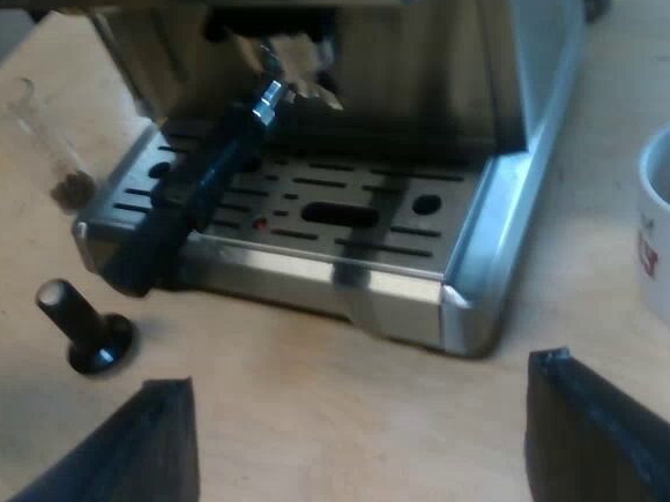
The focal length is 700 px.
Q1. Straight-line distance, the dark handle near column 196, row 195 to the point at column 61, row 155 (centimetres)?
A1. 30.1 centimetres

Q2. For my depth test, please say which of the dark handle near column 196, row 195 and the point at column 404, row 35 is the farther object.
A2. The point at column 404, row 35

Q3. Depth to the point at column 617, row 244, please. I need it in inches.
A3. 18.1 inches

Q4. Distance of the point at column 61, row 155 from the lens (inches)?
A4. 23.7 inches

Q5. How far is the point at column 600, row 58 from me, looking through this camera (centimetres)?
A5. 58.2 centimetres

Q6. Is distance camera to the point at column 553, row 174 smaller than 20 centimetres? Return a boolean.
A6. False

